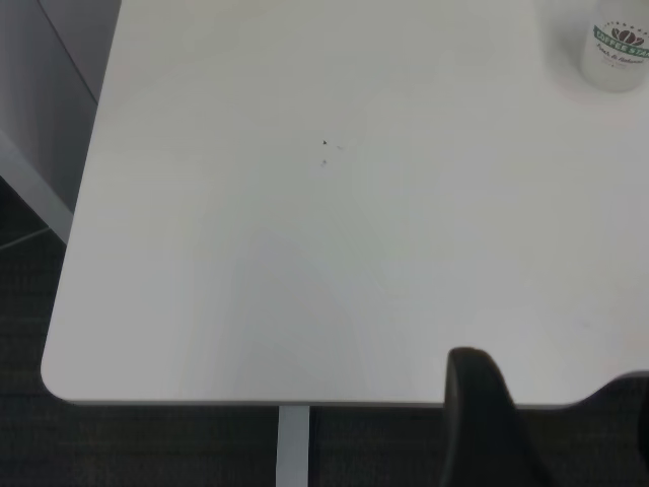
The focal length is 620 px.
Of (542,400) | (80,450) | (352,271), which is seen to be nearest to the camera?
(542,400)

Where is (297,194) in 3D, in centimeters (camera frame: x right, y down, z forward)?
(-2.9, -5.0, 54.2)

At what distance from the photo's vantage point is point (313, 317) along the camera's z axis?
0.492 meters

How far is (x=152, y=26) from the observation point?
24.98 inches

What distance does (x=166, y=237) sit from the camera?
528 mm

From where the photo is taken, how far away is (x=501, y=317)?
19.16 inches

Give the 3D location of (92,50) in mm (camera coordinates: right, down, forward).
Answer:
(-368, -310, 969)

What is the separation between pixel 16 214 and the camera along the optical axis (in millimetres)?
1479

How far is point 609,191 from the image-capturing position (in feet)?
1.745

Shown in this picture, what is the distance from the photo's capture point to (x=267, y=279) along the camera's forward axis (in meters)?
0.508

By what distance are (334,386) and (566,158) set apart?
0.935 ft

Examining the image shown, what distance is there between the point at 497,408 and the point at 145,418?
1263 mm

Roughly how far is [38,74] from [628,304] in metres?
0.756

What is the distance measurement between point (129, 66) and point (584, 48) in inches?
16.99

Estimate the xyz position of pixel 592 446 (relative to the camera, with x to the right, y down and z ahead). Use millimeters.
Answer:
(500, 376, 1201)

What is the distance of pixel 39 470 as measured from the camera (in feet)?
3.992

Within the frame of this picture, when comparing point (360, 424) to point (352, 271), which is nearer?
point (352, 271)

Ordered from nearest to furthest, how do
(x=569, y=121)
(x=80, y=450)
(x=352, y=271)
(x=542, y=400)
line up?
(x=542, y=400) → (x=352, y=271) → (x=569, y=121) → (x=80, y=450)

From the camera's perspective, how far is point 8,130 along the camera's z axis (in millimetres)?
730

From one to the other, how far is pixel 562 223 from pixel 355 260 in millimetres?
175

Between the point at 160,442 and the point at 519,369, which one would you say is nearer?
the point at 519,369

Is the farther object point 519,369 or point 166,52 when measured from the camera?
point 166,52

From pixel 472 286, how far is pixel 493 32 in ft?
0.892
